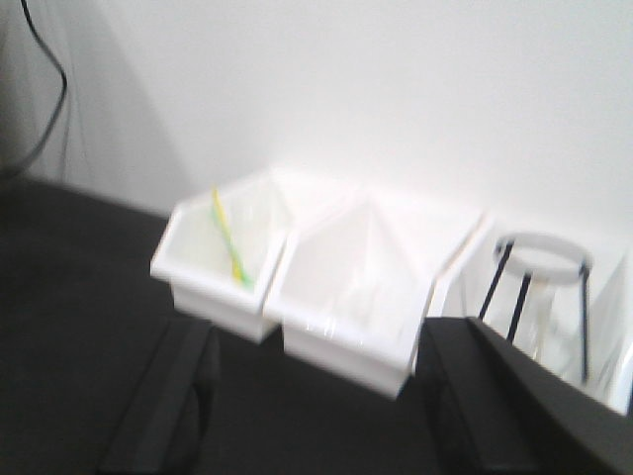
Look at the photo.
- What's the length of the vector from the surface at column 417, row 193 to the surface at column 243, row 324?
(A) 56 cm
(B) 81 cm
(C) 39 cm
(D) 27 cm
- (D) 27 cm
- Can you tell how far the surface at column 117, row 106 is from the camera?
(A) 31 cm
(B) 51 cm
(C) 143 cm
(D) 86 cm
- (D) 86 cm
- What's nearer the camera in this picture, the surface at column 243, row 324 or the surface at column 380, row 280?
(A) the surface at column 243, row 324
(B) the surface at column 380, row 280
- (A) the surface at column 243, row 324
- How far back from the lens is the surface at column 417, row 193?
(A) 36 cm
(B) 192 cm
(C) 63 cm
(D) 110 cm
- (C) 63 cm
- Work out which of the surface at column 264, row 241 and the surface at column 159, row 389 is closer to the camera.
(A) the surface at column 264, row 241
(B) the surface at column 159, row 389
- (B) the surface at column 159, row 389
